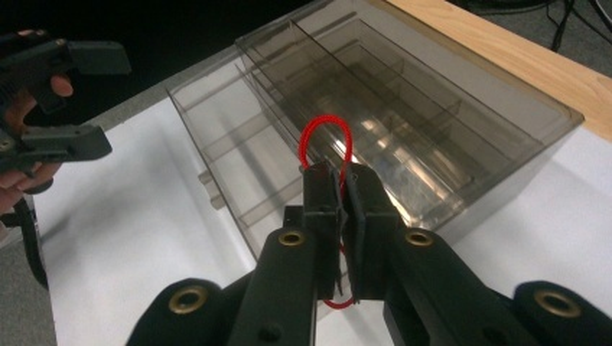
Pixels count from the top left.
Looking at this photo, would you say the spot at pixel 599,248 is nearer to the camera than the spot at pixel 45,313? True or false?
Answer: True.
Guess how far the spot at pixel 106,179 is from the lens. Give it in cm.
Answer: Depth: 36.6 cm.
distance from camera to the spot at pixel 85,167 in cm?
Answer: Somewhere near 38.2 cm.
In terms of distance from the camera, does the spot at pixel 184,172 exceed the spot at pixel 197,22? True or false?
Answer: False.
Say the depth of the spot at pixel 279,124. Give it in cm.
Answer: I'd estimate 31.4 cm.
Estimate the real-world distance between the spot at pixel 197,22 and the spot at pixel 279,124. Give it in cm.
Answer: The distance is about 106.8 cm.
